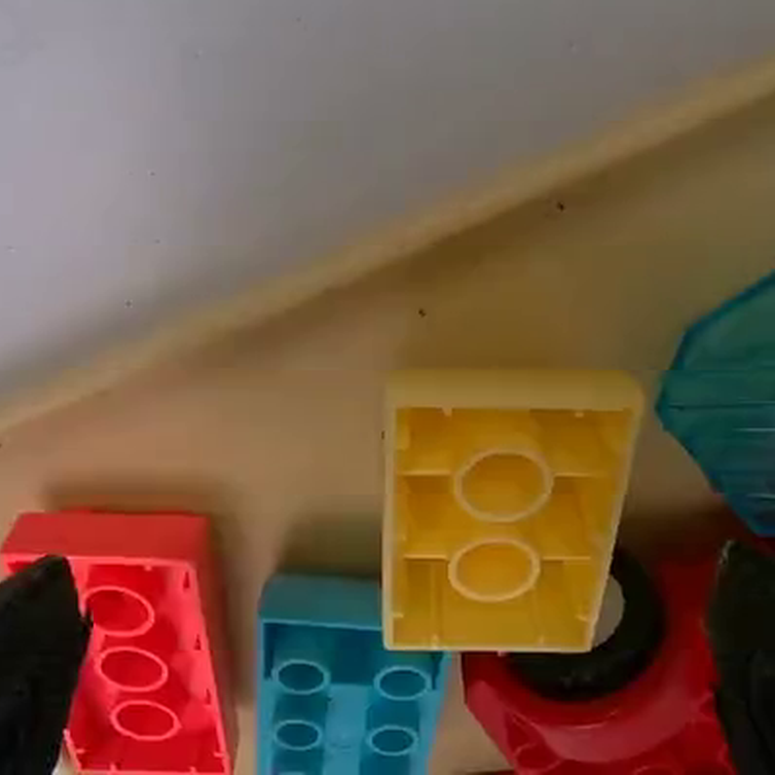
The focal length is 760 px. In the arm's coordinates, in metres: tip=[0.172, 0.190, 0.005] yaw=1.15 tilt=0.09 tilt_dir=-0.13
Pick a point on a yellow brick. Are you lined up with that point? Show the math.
Yellow brick: at (511, 513)
Going straight down, the gripper lands at: (392, 519)
Error right in the image ≈ 0.016 m
Error up in the image ≈ 0.001 m
Image right, in the arm's axes = (cos(yaw), sin(yaw)) = (cos(1.15), sin(1.15)) = (0.408, 0.913)
Image up, in the arm's axes = (-sin(yaw), cos(yaw)) = (-0.913, 0.408)
Move = error right × image right + error up × image up = 0.016 × (0.408, 0.913) + 0.001 × (-0.913, 0.408) = (0.006, 0.015) m
New position = tip + move = (0.172, 0.190) + (0.006, 0.015) = (0.178, 0.205) m
Length of the move = √(0.006² + 0.015²) = 0.016 m
Lined up (within 0.02 m)? 0.016 < 0.02, so yes
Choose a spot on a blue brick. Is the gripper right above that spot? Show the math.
Blue brick: at (345, 680)
Going straight down, the gripper lands at: (392, 519)
Error right in the image ≈ -0.008 m
Error up in the image ≈ -0.041 m
Image right, in the arm's axes = (cos(yaw), sin(yaw)) = (cos(1.15), sin(1.15)) = (0.408, 0.913)
Image up, in the arm's axes = (-sin(yaw), cos(yaw)) = (-0.913, 0.408)
Move = error right × image right + error up × image up = -0.008 × (0.408, 0.913) + (-0.041) × (-0.913, 0.408) = (0.034, -0.024) m
New position = tip + move = (0.172, 0.190) + (0.034, -0.024) = (0.206, 0.166) m
Length of the move = √(0.034² + (-0.024)²) = 0.042 m
Lined up (within 0.02 m)? 0.042 ≥ 0.02, so no
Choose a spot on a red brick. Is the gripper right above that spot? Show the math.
Red brick: at (143, 639)
Going straight down, the gripper lands at: (392, 519)
Error right in the image ≈ -0.045 m
Error up in the image ≈ -0.042 m
Image right, in the arm's axes = (cos(yaw), sin(yaw)) = (cos(1.15), sin(1.15)) = (0.408, 0.913)
Image up, in the arm's axes = (-sin(yaw), cos(yaw)) = (-0.913, 0.408)
Move = error right × image right + error up × image up = -0.045 × (0.408, 0.913) + (-0.042) × (-0.913, 0.408) = (0.020, -0.058) m
New position = tip + move = (0.172, 0.190) + (0.020, -0.058) = (0.192, 0.132) m
Length of the move = √(0.020² + (-0.058)²) = 0.061 m
Lined up (within 0.02 m)? 0.061 ≥ 0.02, so no
